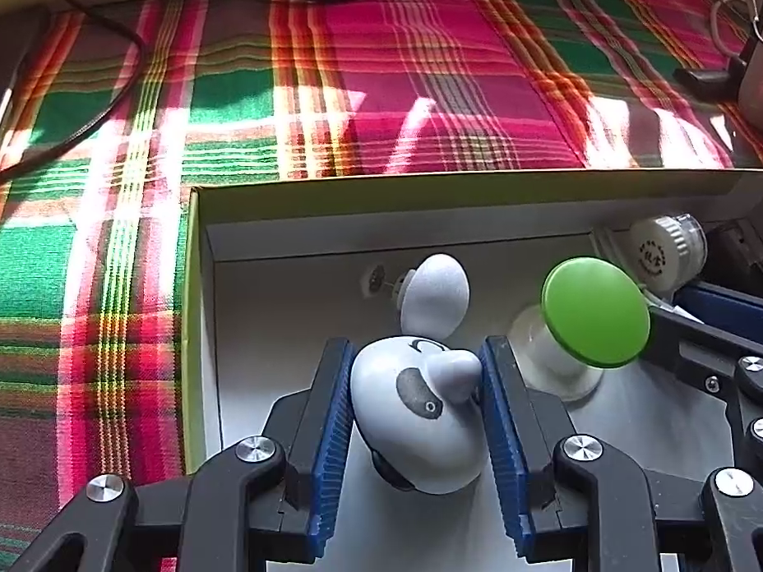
What distance is the white panda toy from the camera at?
A. 20.7 centimeters
B. 40.9 centimeters
C. 80.6 centimeters
D. 10.5 centimeters
Answer: D.
I'm curious how wide the white panda toy is.
Answer: 2.9 centimeters.
i need the depth for the plaid cloth
A. 11.3 centimeters
B. 21.0 centimeters
C. 72.4 centimeters
D. 39.0 centimeters
Answer: A.
